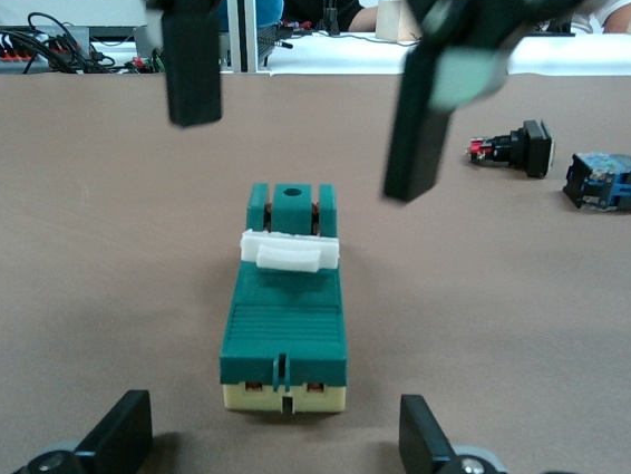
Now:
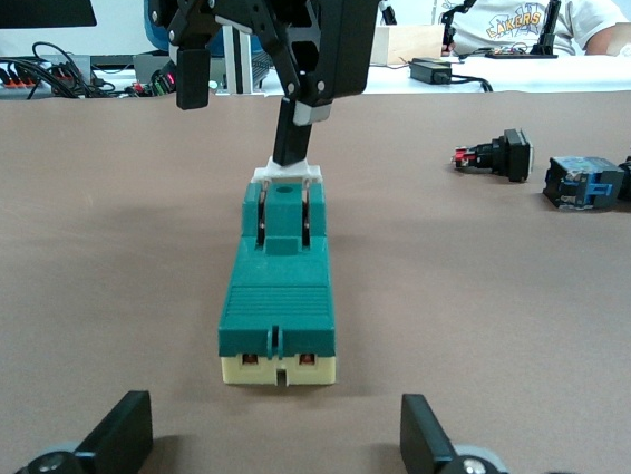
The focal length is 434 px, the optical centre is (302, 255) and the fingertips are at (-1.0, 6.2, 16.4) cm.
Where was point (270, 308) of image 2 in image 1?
[276, 331]
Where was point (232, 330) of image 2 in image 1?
[235, 357]
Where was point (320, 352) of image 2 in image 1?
[330, 382]
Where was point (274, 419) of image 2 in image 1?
[278, 450]
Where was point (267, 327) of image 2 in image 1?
[272, 355]
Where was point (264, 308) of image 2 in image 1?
[270, 331]
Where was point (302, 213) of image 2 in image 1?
[311, 219]
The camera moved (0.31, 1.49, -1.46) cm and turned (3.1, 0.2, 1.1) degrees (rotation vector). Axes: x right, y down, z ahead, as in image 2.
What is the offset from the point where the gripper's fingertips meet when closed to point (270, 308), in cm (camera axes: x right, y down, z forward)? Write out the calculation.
Match in image 1: (276, 331)
Lens distortion: small
Without the rotation = (276, 331) rotated by (-3.1, -0.2, -1.1) degrees = (276, 356)
Parallax in y = 356 − 308 = 48 px
Pixels from centre = 356 − 255 = 101 px
Depth = (focal length × move down − pixels from centre × move ahead) ÷ parallax = (434 × 1.49 − 101 × (-1.46)) ÷ 48 = (646.66 − (-147.46)) ÷ 48 = 794.12 ÷ 48 = 16.5 cm
Right of the camera = (x − centre x) × depth ÷ focal length = (270 − 302) × 16.5 ÷ 434 = -1.2 cm
Down from the camera = (y − centre y) × depth ÷ focal length = (308 − 255) × 16.5 ÷ 434 = 2.0 cm
From the fingertips = (right, down, depth) − fingertips = (-1.2, 2.0, 16.5) − (-1.0, 6.2, 16.4) = (-0.2, -4.2, 0.1) cm
Would the fingertips close on that exact spot? no
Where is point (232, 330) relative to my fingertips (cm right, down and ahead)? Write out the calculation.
Match in image 1: (235, 357)
Lens distortion: small
Without the rotation = (235, 357) rotated by (-3.1, -0.2, -1.1) degrees = (235, 383)
Parallax in y = 383 − 330 = 53 px
Pixels from centre = 383 − 255 = 128 px
Depth = (focal length × move down − pixels from centre × move ahead) ÷ parallax = (434 × 1.49 − 128 × (-1.46)) ÷ 53 = (646.66 − (-186.88)) ÷ 53 = 833.54 ÷ 53 = 15.7 cm
Right of the camera = (x − centre x) × depth ÷ focal length = (232 − 302) × 15.7 ÷ 434 = -2.5 cm
Down from the camera = (y − centre y) × depth ÷ focal length = (330 − 255) × 15.7 ÷ 434 = 2.7 cm
From the fingertips = (right, down, depth) − fingertips = (-2.5, 2.7, 15.7) − (-1.0, 6.2, 16.4) = (-1.5, -3.5, -0.7) cm
Would the fingertips close on that exact spot? no
